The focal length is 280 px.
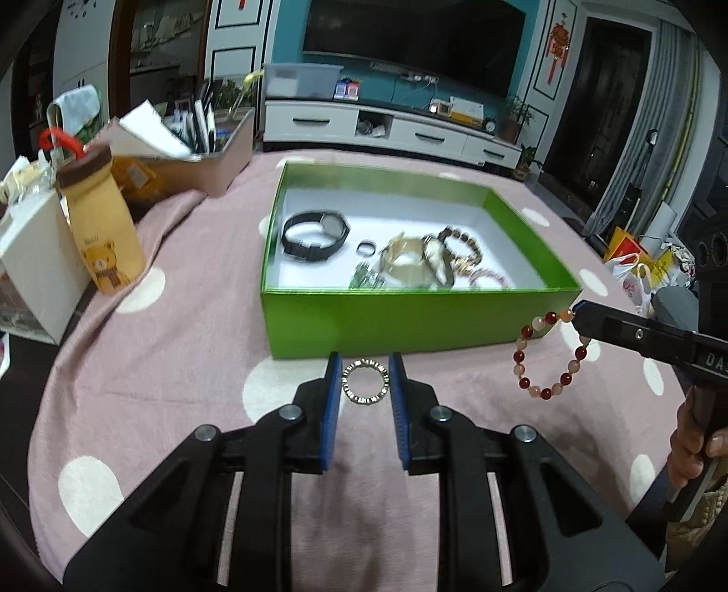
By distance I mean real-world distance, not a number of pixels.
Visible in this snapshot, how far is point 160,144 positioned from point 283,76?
1564 mm

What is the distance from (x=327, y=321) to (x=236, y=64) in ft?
6.974

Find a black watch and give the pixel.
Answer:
(314, 237)

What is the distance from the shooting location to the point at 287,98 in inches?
55.32

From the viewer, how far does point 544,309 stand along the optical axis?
213 mm

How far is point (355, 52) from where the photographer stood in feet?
4.667

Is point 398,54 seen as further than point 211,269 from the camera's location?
Yes

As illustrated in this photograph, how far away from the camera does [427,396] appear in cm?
9.2

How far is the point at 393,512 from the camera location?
132 mm

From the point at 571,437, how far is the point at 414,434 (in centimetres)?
22.1

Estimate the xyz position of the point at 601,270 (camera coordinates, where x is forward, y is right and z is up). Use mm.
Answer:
(416, 483, 37)

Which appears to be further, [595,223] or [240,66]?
[595,223]

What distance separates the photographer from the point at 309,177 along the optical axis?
0.990ft

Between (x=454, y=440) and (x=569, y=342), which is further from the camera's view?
(x=569, y=342)

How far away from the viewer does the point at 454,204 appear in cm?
35.8

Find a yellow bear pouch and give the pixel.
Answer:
[103, 228]

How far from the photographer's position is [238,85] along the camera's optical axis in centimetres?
140.6

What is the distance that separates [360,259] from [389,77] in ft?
6.711

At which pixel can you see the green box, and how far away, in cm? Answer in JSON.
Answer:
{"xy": [410, 319], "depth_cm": 18.4}

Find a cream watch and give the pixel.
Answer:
(405, 262)

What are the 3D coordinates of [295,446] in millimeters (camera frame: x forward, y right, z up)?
(68, -19, -44)

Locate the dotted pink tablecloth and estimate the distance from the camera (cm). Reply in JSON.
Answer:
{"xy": [182, 342], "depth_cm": 18.8}

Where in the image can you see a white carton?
(32, 264)
